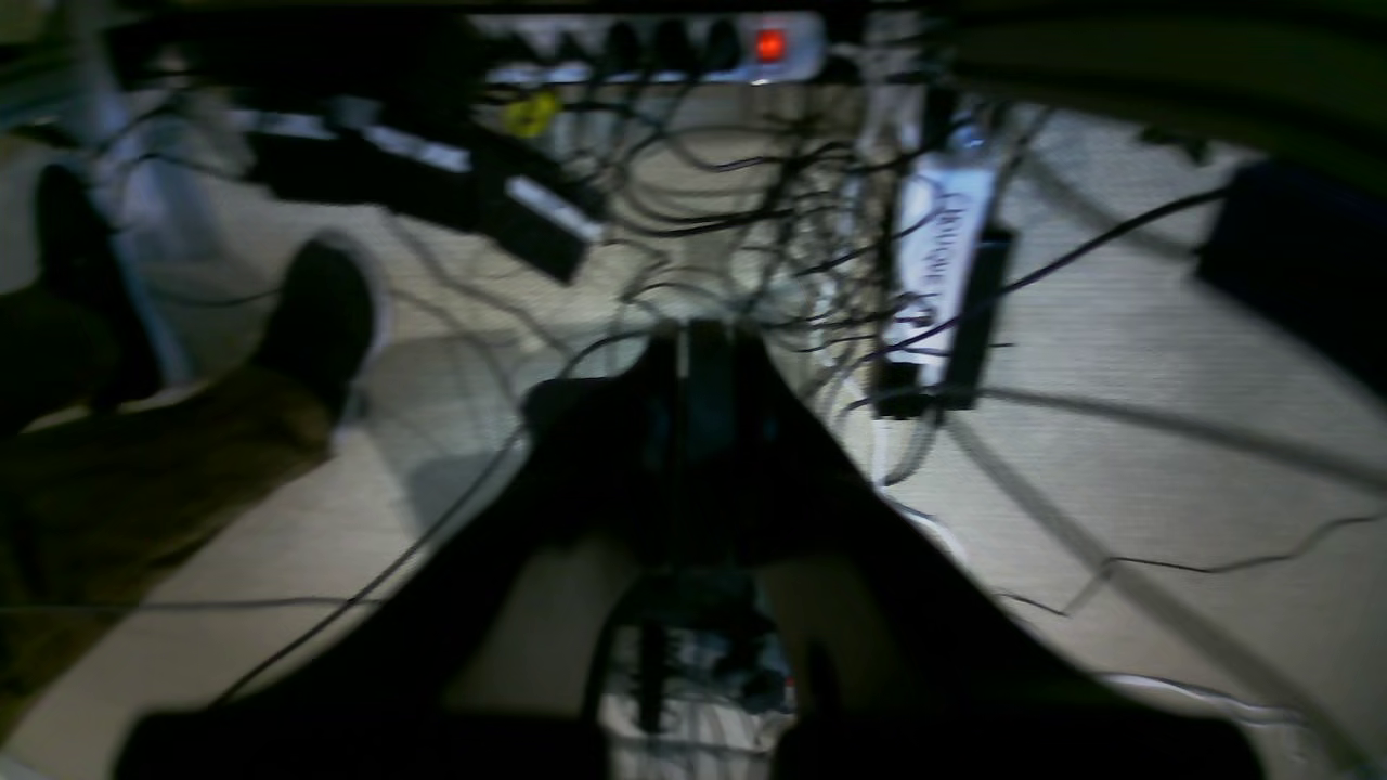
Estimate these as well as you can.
Depth of the dark shoe located at (325, 334) from the viewer?
1. 69.3 cm
2. 40.5 cm
1
Length of the dark shoe located at (325, 334) (longest side)?
1. 17.3 cm
2. 11.8 cm
3. 25.5 cm
1
